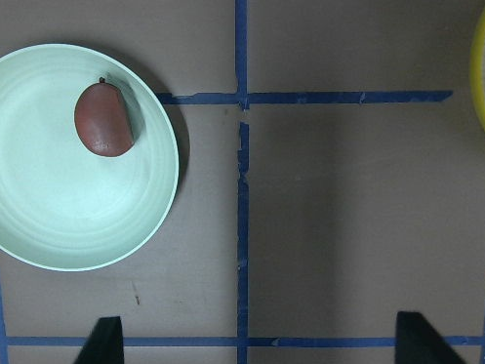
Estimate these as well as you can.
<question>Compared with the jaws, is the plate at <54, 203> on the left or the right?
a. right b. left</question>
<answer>b</answer>
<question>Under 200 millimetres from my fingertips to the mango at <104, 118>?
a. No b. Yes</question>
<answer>a</answer>
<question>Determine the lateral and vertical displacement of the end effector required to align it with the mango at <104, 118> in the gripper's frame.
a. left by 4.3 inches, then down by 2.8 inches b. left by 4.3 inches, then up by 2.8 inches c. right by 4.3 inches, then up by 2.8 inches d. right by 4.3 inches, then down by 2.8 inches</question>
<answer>b</answer>
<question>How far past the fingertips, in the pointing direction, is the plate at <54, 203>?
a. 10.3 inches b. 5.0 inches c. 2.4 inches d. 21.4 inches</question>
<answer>a</answer>
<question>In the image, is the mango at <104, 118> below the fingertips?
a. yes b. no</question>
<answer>b</answer>
